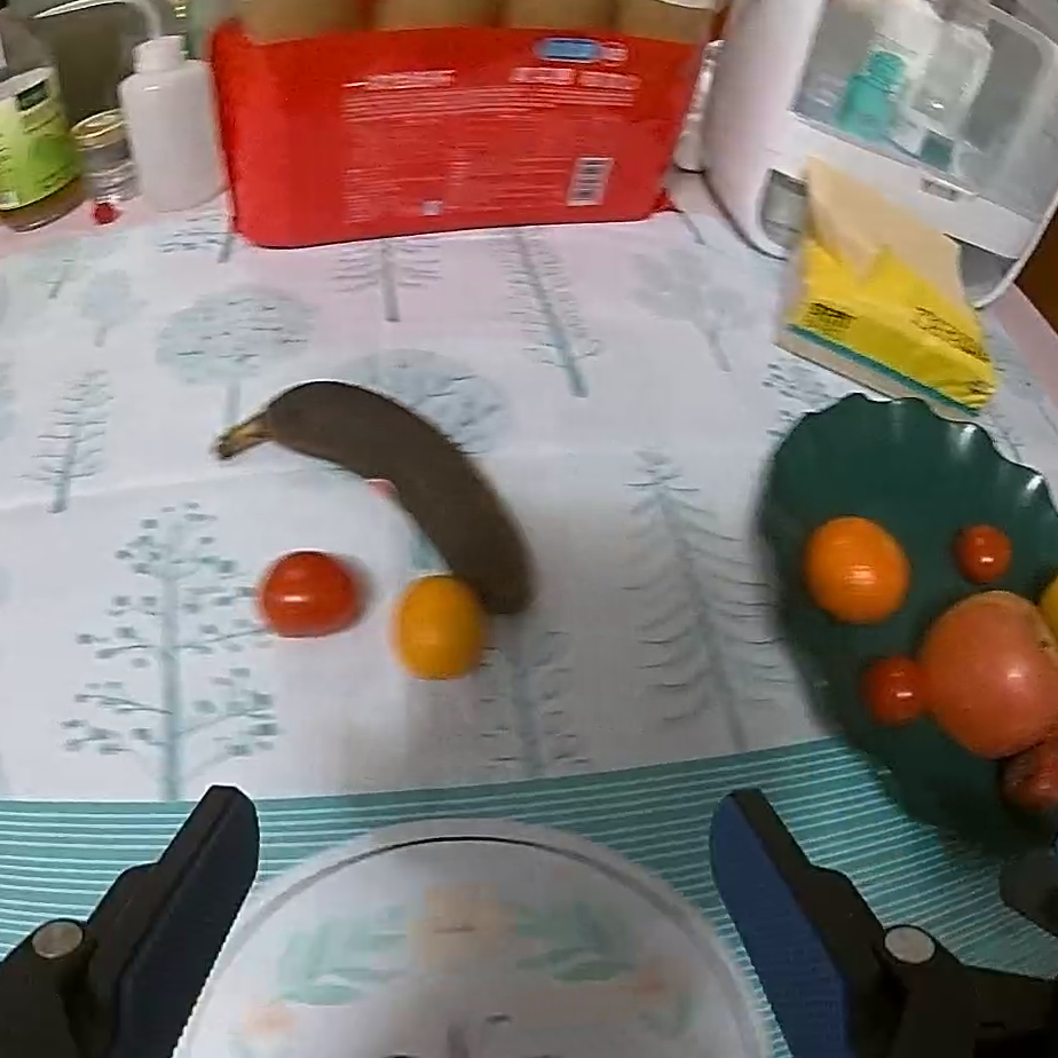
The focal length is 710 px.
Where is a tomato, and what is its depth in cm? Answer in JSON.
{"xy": [312, 595], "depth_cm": 23.8}
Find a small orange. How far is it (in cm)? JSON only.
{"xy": [441, 626], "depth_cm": 23.3}
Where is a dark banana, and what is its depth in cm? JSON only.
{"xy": [418, 492], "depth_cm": 26.1}
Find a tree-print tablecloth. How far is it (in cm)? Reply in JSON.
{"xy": [23, 481], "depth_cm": 28.1}
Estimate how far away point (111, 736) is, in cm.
23.0
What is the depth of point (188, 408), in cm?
30.6
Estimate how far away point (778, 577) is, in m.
0.25
